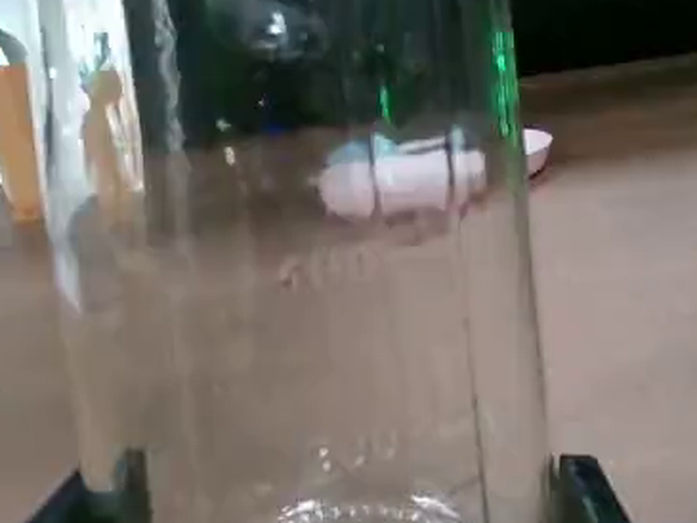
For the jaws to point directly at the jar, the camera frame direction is up.
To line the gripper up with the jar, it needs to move 0.6 centimetres to the left.
